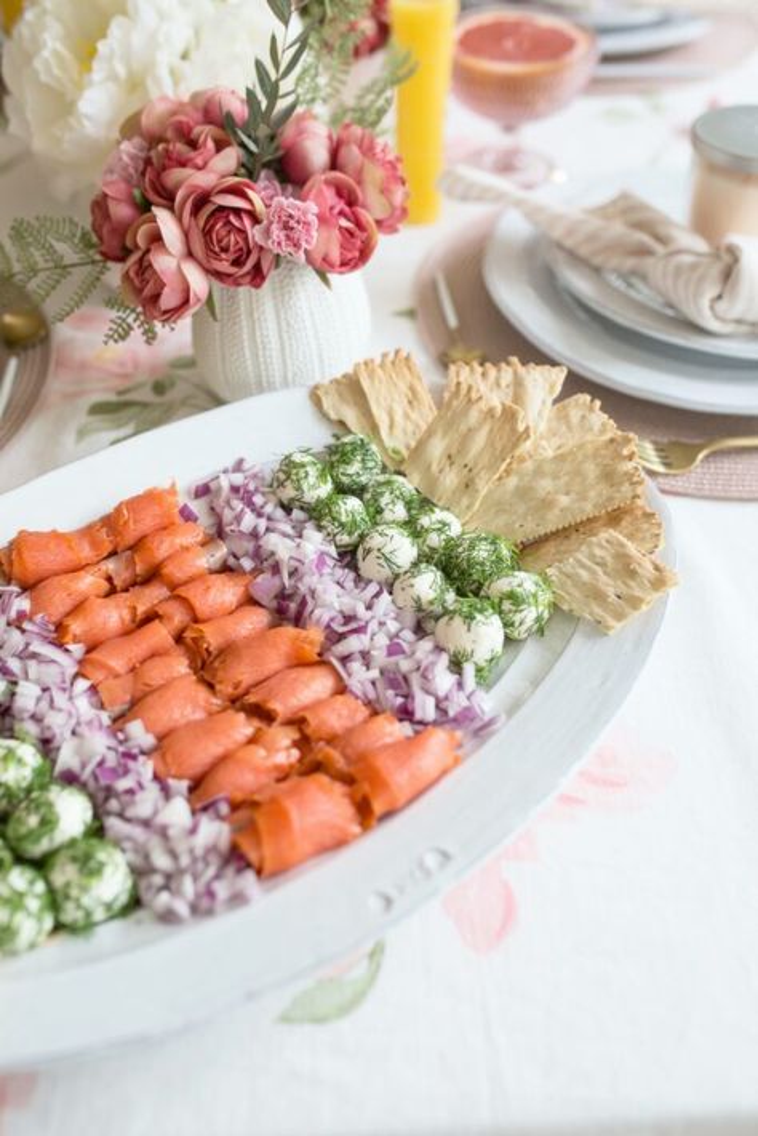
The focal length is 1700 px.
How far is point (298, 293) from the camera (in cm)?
90.3
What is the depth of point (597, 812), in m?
0.76
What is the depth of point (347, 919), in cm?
67.4
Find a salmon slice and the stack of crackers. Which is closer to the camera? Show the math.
Salmon slice: pixel (296, 823), depth ≈ 69.7 cm
Stack of crackers: pixel (520, 472), depth ≈ 85.2 cm
Compare the depths: 69.7 < 85.2
Closer to the camera: salmon slice
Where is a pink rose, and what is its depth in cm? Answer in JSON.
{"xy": [162, 269], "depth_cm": 83.9}
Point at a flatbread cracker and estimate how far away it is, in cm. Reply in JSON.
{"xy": [562, 488], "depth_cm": 84.5}
